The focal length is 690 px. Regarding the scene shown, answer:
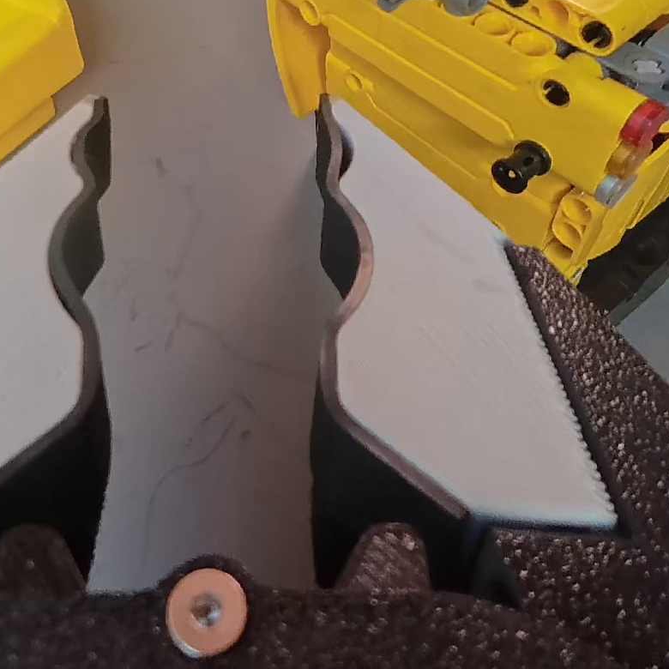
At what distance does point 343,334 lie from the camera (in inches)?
3.33

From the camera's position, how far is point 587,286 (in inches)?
7.17

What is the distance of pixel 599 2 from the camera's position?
11.2 cm

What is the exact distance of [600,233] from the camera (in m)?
0.158

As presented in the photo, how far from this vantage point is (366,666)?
0.057 metres

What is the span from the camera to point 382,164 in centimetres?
11.1

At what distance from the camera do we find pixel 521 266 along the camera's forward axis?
0.313 feet

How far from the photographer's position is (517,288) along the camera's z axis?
0.094 meters
